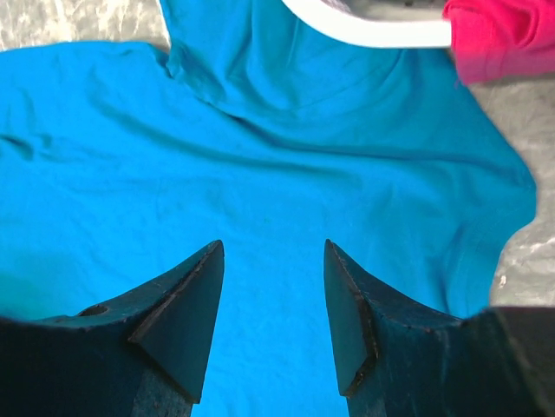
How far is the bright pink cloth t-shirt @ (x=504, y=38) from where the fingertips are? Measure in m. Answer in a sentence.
The bright pink cloth t-shirt lies roughly 0.128 metres from the fingertips.
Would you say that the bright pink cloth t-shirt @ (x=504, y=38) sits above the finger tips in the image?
Yes.
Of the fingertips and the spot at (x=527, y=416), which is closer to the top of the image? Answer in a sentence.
The fingertips are closer to the top edge than the spot at (x=527, y=416).
